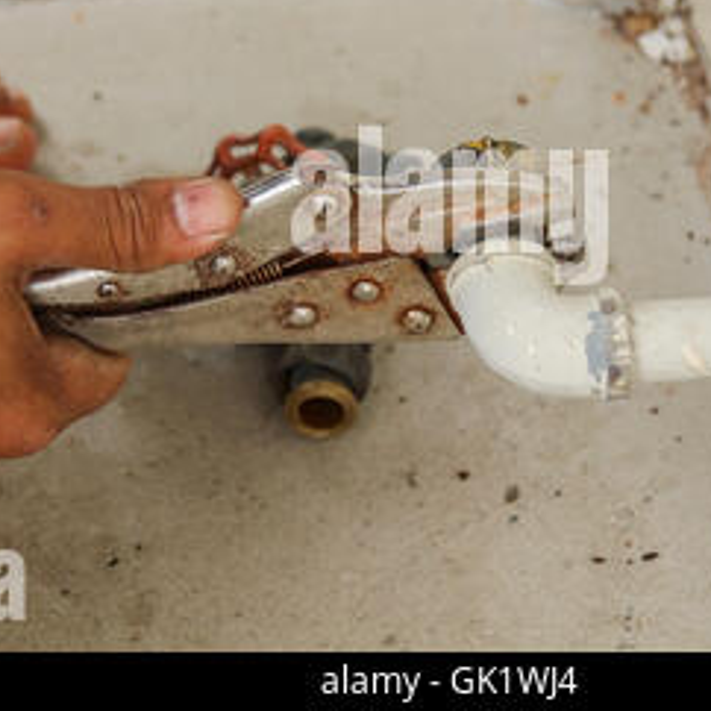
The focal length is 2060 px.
The pipe elbow joint at 542,324: how long?
My estimate is 2.5 inches.
Does the locking pliers at 321,257 stretch wider than 1 inch? True or false?
true
